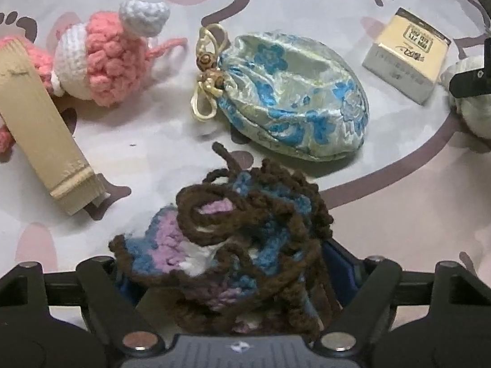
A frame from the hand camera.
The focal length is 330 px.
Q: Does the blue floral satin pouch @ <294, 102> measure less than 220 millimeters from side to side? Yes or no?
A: Yes.
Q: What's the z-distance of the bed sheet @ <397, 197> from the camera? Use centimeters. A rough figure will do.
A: About 18 centimeters.
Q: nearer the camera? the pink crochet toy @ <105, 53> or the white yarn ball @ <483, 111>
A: The pink crochet toy.
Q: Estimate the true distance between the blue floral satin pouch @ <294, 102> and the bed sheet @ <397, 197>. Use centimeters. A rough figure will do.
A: About 8 centimeters.
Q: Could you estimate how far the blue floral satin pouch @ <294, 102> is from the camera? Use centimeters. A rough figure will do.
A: About 18 centimeters.
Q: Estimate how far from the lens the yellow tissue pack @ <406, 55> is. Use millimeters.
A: About 208 millimeters.
